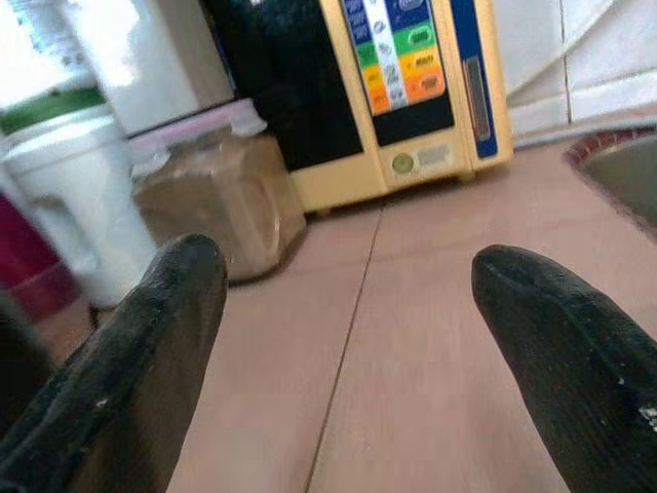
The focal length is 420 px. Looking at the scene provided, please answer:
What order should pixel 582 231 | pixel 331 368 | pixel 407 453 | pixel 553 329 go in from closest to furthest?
pixel 553 329
pixel 407 453
pixel 331 368
pixel 582 231

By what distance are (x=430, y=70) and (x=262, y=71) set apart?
15.3 cm

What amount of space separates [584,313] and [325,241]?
33.9 cm

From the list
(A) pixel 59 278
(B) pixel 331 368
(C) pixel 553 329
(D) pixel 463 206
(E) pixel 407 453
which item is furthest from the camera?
(A) pixel 59 278

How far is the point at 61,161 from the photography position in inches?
13.90

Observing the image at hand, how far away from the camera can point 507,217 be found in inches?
13.31

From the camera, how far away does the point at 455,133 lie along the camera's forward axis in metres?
0.377

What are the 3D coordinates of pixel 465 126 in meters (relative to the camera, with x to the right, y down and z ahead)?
(0.120, -0.106, 0.374)

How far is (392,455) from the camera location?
6.95 inches

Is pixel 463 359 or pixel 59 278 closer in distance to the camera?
pixel 463 359

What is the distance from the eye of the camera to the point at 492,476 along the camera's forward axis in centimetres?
15.5

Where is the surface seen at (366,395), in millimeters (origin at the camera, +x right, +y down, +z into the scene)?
(17, 79, 212)

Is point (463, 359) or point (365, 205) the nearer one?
point (463, 359)

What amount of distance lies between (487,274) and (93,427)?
8.2 cm

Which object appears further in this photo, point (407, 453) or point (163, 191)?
point (163, 191)

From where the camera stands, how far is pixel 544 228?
12.01 inches

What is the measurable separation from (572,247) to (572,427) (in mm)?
239

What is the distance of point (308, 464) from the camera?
7.32 inches

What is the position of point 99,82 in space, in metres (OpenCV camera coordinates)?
(-0.192, -0.132, 0.335)

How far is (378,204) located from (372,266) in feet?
0.414

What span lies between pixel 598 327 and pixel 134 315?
0.245 feet

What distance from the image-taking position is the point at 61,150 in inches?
13.83

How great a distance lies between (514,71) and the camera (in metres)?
0.492
